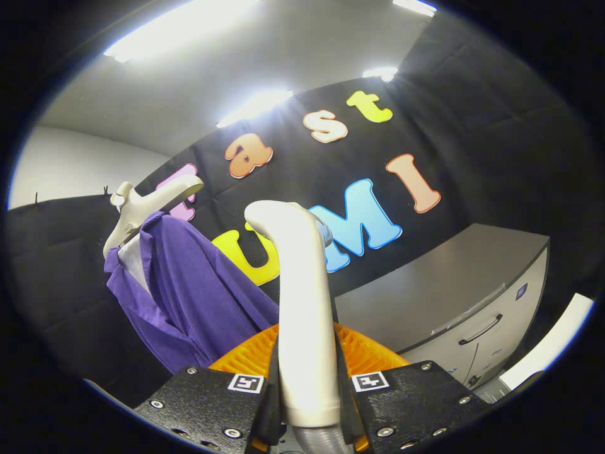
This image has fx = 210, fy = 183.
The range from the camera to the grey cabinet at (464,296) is 28 cm.
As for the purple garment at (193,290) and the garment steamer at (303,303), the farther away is the purple garment.
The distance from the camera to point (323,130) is 87 cm.
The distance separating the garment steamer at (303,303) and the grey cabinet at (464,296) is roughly 37 cm.
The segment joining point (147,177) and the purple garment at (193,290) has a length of 106 cm.
